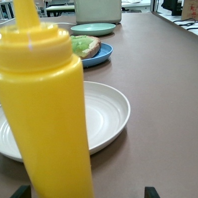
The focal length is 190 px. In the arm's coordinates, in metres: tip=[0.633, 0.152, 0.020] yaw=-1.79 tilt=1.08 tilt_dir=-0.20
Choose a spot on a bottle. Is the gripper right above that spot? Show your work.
Bottle: pixel (46, 129)
Spot straight below the gripper: (89, 190)
Gap right in the picture ≈ -0.016 m
Gap up in the picture ≈ -0.018 m (measured parallel to the ground, though from here the point appears above the landing spot)
Picture right, in the arm's axes = (cos(yaw), sin(yaw)) = (cos(-1.79), sin(-1.79)) = (-0.217, -0.976)
Picture up, in the arm's axes = (-sin(yaw), cos(yaw)) = (0.976, -0.217)
Move = gap right × picture right + gap up × picture up = -0.016 × (-0.217, -0.976) + (-0.018) × (0.976, -0.217) = (-0.014, 0.020) m
Goal = tip + move = (0.633, 0.152) + (-0.014, 0.020) = (0.619, 0.172) m
Length of the move = √((-0.014)² + 0.020²) = 0.024 m
Lined up (within 0.02 m)? 0.024 ≥ 0.02, so no
